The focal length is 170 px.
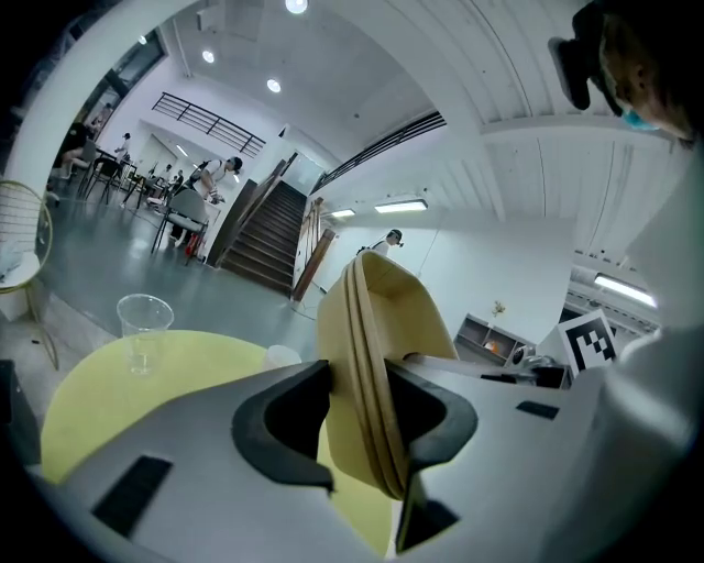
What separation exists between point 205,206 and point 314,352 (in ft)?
6.147

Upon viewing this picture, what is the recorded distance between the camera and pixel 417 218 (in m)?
2.923

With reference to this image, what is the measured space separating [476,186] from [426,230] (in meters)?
1.102

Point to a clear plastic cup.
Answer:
(144,329)

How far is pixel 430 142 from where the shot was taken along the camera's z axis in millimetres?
1454

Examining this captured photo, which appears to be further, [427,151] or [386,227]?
[386,227]

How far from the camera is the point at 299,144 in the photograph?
5653 millimetres

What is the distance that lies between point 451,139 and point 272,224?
348.8 centimetres

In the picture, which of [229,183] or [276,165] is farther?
[229,183]

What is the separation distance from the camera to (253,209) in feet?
10.149

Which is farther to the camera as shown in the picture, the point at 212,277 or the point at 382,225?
the point at 382,225

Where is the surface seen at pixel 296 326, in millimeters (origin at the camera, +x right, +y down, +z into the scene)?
(-627, 514, 1796)

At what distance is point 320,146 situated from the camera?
5.588 m

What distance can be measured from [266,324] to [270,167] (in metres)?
3.145

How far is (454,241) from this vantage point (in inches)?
85.73

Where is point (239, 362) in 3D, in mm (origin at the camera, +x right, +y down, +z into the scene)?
(-277, 201, 339)

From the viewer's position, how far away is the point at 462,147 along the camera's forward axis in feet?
3.818

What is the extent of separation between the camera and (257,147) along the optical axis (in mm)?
4324
